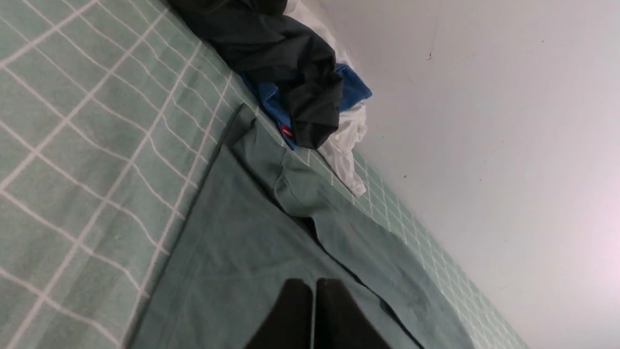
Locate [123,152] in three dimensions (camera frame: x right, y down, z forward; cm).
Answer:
(-12.8, -1.5, 34.2)

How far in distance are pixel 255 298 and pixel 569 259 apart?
766mm

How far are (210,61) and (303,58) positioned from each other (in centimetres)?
11.9

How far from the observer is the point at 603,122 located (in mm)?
779

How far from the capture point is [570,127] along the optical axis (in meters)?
0.791

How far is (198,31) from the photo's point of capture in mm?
557

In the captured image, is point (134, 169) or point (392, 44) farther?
point (392, 44)

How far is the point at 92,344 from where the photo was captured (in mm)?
243

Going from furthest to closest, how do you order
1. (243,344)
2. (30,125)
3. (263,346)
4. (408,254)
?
(408,254)
(243,344)
(30,125)
(263,346)

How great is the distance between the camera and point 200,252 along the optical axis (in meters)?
0.350

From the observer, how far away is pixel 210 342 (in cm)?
31.0

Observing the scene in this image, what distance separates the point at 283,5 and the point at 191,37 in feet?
0.441

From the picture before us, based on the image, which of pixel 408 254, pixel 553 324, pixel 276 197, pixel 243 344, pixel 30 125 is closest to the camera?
pixel 30 125

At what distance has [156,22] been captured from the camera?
0.501 metres

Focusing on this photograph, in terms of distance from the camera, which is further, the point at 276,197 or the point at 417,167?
the point at 417,167

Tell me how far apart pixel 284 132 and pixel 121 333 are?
1.234 feet

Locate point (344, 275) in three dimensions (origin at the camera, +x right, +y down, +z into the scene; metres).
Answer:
(0.037, 0.108, 0.524)

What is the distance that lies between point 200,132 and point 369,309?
0.254 metres

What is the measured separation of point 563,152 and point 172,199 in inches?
27.03

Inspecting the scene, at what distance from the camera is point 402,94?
0.793 m

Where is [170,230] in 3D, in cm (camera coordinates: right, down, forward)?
(-9.5, 3.8, 33.9)

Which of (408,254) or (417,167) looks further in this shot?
(417,167)

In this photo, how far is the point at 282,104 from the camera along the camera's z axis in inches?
23.69
